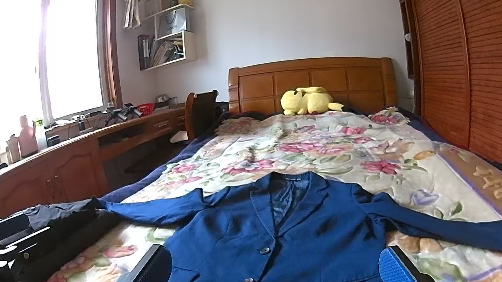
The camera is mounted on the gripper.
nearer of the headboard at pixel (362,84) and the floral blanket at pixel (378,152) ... the floral blanket
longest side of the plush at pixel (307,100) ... 0.37 metres
